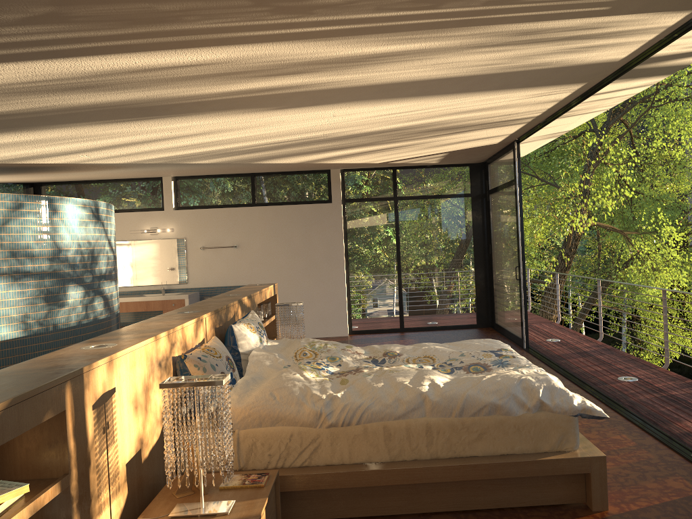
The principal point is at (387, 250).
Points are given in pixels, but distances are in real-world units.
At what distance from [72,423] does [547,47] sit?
2801 mm

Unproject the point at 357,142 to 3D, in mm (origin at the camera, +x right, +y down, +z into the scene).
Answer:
(-253, -896, 4940)

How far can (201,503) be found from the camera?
2319 millimetres

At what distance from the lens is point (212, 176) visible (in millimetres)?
8828

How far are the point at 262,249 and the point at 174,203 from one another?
1466mm

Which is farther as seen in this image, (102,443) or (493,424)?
(493,424)

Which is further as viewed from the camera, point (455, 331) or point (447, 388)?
point (455, 331)

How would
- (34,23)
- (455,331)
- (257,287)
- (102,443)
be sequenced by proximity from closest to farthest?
(34,23)
(102,443)
(257,287)
(455,331)

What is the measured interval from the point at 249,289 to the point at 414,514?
10.5ft

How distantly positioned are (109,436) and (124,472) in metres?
0.21

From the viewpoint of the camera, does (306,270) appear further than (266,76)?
Yes

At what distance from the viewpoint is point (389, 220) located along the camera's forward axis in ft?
29.4

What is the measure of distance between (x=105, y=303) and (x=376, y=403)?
218 centimetres

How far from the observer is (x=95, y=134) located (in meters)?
3.08

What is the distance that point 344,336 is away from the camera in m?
8.85

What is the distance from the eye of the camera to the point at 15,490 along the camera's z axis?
1.71 meters

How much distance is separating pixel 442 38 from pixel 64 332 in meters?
2.81

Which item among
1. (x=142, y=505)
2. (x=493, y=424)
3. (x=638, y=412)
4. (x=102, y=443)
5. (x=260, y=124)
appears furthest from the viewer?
(x=638, y=412)

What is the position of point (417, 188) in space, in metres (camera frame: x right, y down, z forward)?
(0.44, -0.94, 8.97)

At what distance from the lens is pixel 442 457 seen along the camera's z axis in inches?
117

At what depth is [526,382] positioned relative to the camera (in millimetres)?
3096

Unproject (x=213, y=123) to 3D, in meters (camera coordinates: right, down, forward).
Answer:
(-0.98, -0.71, 3.34)

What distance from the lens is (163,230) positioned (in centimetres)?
863
